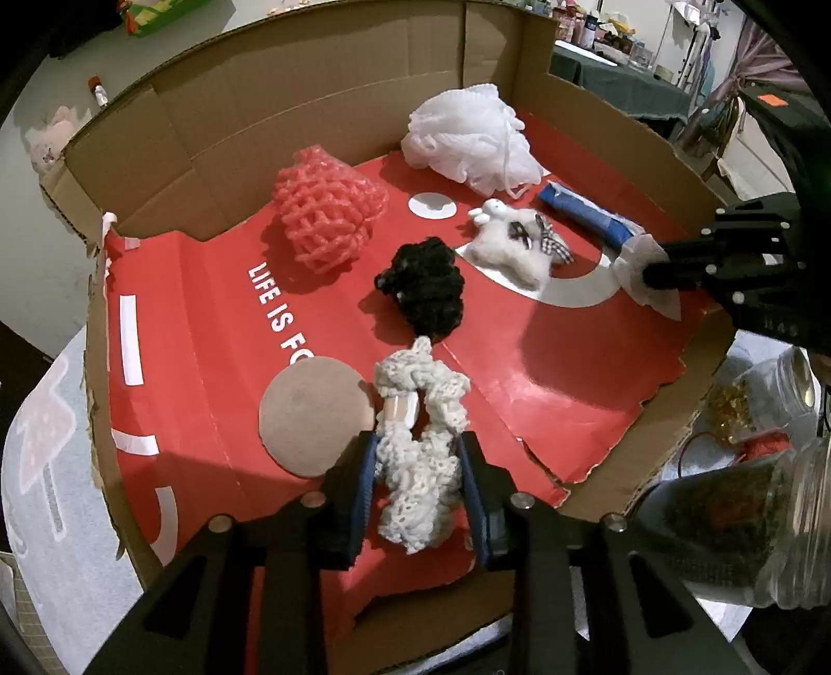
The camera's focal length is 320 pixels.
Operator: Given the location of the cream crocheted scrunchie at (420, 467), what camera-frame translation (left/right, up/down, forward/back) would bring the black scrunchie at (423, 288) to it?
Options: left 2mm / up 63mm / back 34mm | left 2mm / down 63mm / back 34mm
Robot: left 2mm / down 63mm / back 34mm
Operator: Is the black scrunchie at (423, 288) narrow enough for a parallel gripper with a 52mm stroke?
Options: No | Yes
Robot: Yes
